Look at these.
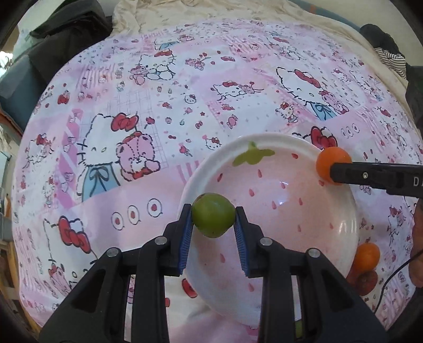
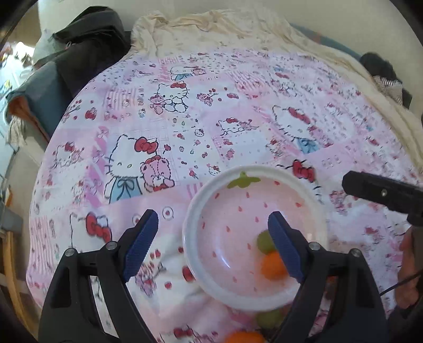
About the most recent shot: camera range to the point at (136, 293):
135 millimetres
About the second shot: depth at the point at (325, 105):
360 millimetres
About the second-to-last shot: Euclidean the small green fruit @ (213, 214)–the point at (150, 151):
101 millimetres
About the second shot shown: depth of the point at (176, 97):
342 millimetres
